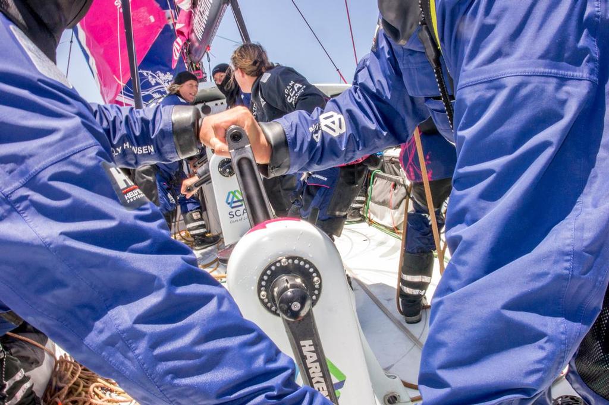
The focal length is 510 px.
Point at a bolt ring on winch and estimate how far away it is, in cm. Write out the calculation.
Pixel: (292, 278)
Edges: (257, 293), (320, 277)
Size in pixels = √((320 − 257)² + (293 − 277)²) = 65 px
True size ≈ 13.8 cm
Depth = focal length × true size ÷ size in pixels = 510 × 13.8 ÷ 65 = 108.3 cm
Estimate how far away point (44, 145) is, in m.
0.729
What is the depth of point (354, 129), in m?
1.296
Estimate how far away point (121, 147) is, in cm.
130.6
